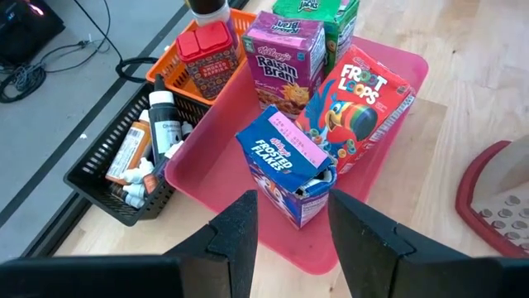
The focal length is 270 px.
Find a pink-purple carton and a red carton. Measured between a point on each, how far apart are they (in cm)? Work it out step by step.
Pink-purple carton: at (283, 50), depth ≈ 24.8 cm
Red carton: at (356, 105), depth ≈ 25.6 cm
Gap across the image ≈ 8.6 cm
Depth gap = 25.6 - 24.8 = 0.8 cm
Total distance = sqrt(gap across the image^2 + depth gap^2) = sqrt(8.6^2 + 0.8^2) = 8.6 cm
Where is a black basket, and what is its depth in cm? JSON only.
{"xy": [97, 160], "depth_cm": 31.9}
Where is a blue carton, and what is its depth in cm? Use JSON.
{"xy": [284, 165], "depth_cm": 19.7}
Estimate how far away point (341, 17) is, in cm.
25.2
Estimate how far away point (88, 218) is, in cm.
33.2
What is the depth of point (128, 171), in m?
0.304
